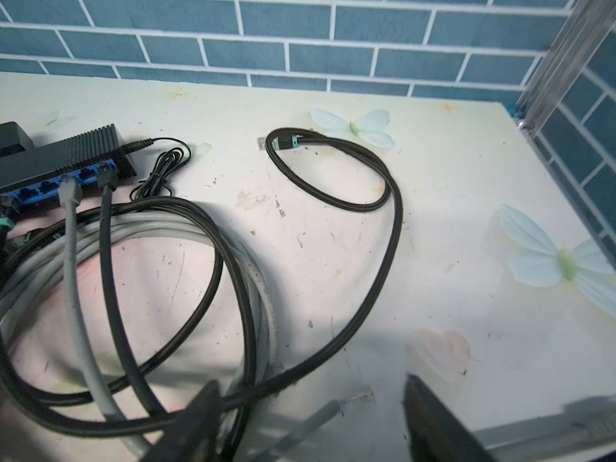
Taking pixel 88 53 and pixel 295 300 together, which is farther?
pixel 88 53

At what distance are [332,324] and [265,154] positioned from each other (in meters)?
0.192

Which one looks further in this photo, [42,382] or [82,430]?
[42,382]

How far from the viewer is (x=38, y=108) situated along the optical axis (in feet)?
1.155

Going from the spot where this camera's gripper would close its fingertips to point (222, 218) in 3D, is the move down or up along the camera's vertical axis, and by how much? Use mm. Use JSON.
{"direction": "up", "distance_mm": 64}

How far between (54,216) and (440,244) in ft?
1.124

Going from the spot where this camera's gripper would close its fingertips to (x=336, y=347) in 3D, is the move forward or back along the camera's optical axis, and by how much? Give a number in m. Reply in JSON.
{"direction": "forward", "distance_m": 0.056}

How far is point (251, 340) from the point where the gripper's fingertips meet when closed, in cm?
6.4

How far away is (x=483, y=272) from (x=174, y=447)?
22.5 centimetres

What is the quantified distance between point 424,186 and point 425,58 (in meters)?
0.213

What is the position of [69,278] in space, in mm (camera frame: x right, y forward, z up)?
(-139, 151, -26)

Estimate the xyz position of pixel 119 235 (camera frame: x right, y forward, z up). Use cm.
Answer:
(-15.5, 21.4, -0.4)

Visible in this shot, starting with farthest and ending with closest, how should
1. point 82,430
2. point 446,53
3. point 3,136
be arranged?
point 446,53
point 3,136
point 82,430

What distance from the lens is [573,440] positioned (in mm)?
136

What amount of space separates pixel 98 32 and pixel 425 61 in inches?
18.71

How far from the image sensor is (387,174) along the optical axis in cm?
25.4

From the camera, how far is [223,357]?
16.3 centimetres

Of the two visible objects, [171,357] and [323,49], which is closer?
[171,357]

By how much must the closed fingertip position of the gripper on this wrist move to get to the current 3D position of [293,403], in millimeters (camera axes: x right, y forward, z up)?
(-8, 55, -40)

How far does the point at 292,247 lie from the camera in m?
0.215

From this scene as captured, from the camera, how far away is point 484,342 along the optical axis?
17.2cm

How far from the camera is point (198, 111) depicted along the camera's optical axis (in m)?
0.350

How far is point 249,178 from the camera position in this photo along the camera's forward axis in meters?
0.270

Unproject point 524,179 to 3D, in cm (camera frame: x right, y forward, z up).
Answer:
(22.8, 27.5, 5.0)

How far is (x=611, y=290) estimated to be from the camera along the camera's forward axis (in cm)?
19.8

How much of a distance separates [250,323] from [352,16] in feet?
1.229

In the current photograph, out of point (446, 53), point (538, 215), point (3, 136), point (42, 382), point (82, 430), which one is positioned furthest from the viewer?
point (446, 53)
